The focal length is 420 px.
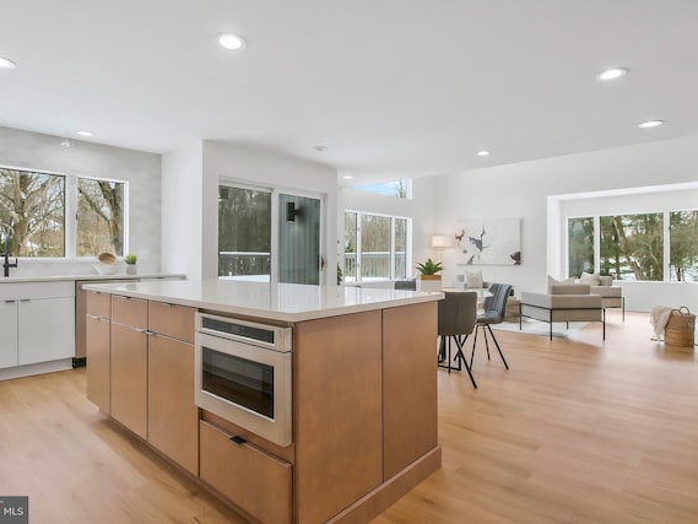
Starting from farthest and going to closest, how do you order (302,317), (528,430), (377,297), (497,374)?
(497,374) → (528,430) → (377,297) → (302,317)

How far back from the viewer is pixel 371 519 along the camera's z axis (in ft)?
5.77

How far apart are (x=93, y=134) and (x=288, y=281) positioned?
108 inches

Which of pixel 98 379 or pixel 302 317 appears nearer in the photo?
pixel 302 317

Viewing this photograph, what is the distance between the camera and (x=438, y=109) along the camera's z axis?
11.9 feet

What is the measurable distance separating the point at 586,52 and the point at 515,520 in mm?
2628

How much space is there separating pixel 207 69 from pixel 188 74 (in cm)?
18

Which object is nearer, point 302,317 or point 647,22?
point 302,317

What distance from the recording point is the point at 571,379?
384cm

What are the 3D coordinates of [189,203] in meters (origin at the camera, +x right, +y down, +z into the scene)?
(-1.80, -0.66, 4.66)

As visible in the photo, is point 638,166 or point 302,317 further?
point 638,166

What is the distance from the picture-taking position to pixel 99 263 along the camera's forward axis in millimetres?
4556

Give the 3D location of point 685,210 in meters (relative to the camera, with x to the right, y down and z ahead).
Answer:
(6.34, -0.97, 8.11)

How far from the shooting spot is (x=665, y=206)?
8.30 metres

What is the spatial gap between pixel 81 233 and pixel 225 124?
214 centimetres

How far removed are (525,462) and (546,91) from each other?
2618 millimetres

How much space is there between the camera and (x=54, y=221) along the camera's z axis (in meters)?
4.39

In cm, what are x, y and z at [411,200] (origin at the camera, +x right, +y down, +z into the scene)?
(147, -145, 998)

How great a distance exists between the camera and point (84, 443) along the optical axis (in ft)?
7.99

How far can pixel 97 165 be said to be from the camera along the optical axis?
461 cm

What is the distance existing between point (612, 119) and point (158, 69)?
386 cm

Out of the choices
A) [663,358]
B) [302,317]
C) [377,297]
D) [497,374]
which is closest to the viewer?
[302,317]

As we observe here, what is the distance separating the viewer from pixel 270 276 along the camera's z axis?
5330 mm
